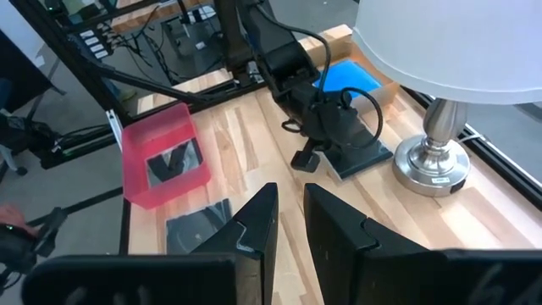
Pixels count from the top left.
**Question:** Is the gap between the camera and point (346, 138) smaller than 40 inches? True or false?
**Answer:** true

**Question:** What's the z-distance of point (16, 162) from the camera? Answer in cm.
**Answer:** It's about 235.2 centimetres away.

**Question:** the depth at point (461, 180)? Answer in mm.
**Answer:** Close to 474 millimetres.

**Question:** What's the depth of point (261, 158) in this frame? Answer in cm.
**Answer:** The depth is 65.0 centimetres.

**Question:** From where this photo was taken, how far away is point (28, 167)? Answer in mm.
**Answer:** Its depth is about 2270 millimetres.

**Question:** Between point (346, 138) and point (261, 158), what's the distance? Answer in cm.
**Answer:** Straight line: 23.5 centimetres.

